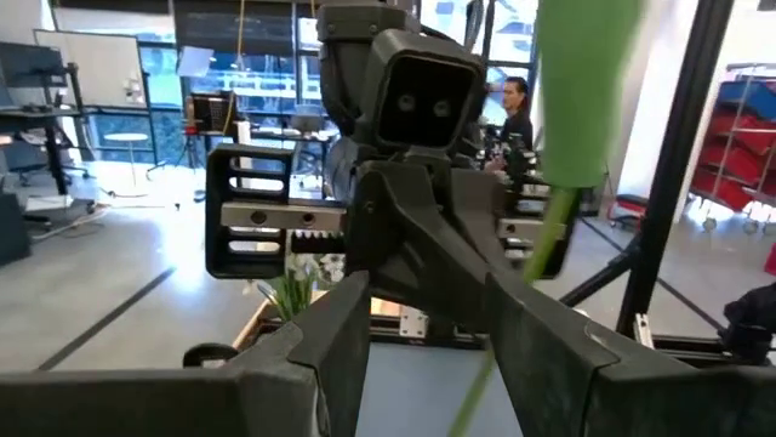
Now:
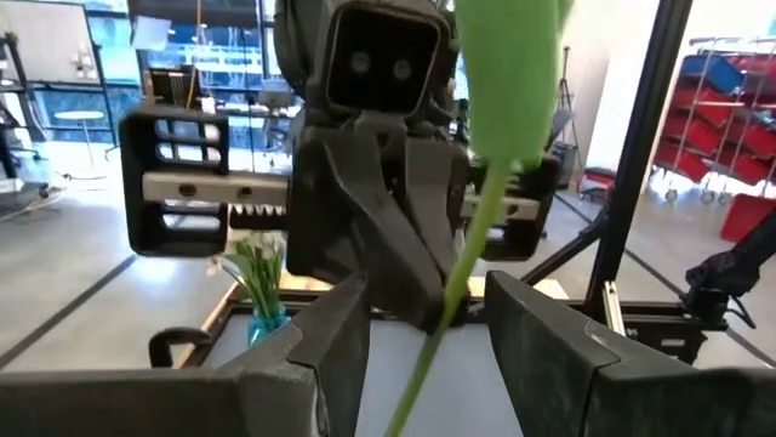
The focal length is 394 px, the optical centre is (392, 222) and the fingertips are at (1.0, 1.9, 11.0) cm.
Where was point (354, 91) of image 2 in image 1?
[399, 128]
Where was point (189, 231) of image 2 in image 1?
[251, 254]
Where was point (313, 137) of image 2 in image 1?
[372, 170]
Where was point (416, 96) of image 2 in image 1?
[451, 131]
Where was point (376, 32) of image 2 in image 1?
[420, 77]
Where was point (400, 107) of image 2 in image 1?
[439, 141]
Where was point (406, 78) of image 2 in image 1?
[445, 116]
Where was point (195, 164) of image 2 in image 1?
[263, 193]
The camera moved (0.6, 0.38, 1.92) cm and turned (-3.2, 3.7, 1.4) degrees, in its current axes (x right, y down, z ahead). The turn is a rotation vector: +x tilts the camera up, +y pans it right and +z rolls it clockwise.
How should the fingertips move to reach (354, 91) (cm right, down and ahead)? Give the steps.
Match in image 1: (399, 128)
Lens distortion: small
Without the rotation = (399, 128) rotated by (3.2, -3.7, -1.4) degrees = (371, 104)
Disparity in x = 371 − 354 = 17 px
Pixels from centre = 371 − 392 = -21 px
Depth = (focal length × move right − pixels from centre × move ahead) ÷ disparity = (394 × 0.6 − (-21) × 1.92) ÷ 17 = (236.4 − (-40.32)) ÷ 17 = 276.72 ÷ 17 = 16.3 cm
Right of the camera = (x − centre x) × depth ÷ focal length = (354 − 392) × 16.3 ÷ 394 = -1.6 cm
Down from the camera = (y − centre y) × depth ÷ focal length = (91 − 222) × 16.3 ÷ 394 = -5.4 cm
From the fingertips = (right, down, depth) − fingertips = (-1.6, -5.4, 16.3) − (1.0, 1.9, 11.0) = (-2.6, -7.3, 5.3) cm
Is that point where the fingertips would close? no
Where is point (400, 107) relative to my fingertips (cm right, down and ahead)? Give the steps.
Match in image 1: (439, 141)
Lens distortion: small
Without the rotation = (439, 141) rotated by (3.2, -3.7, -1.4) degrees = (412, 117)
Disparity in x = 412 − 400 = 12 px
Pixels from centre = 412 − 392 = 20 px
Depth = (focal length × move right − pixels from centre × move ahead) ÷ disparity = (394 × 0.6 − 20 × 1.92) ÷ 12 = (236.4 − 38.4) ÷ 12 = 198 ÷ 12 = 16.5 cm
Right of the camera = (x − centre x) × depth ÷ focal length = (400 − 392) × 16.5 ÷ 394 = 0.3 cm
Down from the camera = (y − centre y) × depth ÷ focal length = (107 − 222) × 16.5 ÷ 394 = -4.8 cm
From the fingertips = (right, down, depth) − fingertips = (0.3, -4.8, 16.5) − (1.0, 1.9, 11.0) = (-0.7, -6.7, 5.5) cm
Is that point where the fingertips would close? no
